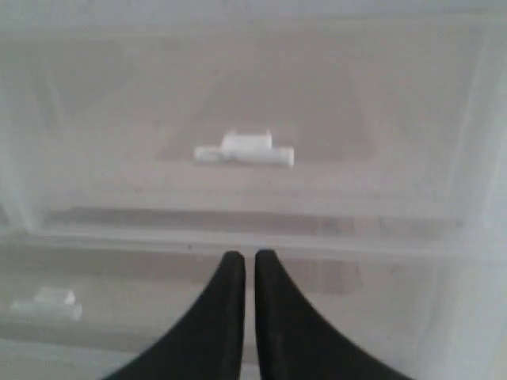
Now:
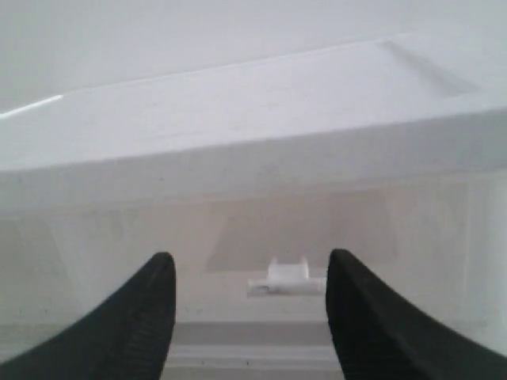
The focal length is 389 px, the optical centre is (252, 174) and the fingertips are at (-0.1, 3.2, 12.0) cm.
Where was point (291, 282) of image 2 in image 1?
[249, 151]
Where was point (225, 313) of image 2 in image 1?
[175, 199]
